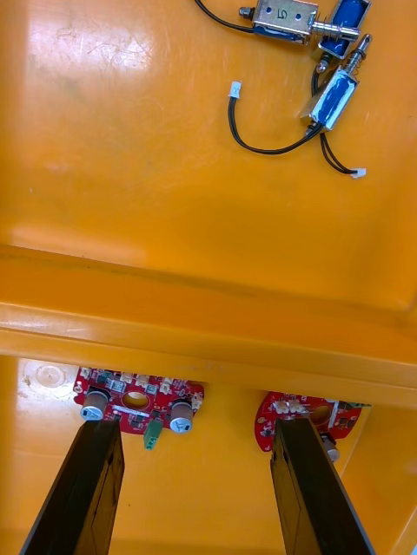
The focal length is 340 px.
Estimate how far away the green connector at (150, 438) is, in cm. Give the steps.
Real size ≈ 2.2 cm
Edge pixels: (147, 449), (156, 420)
Size in the image = √((156 − 147)² + (449 − 420)²) = 30 px
Distance = focal length × real size / size in the image = 340 × 2.2 / 30 = 24.9 cm
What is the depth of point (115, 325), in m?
0.17
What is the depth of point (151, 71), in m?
0.19
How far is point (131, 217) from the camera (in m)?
0.21
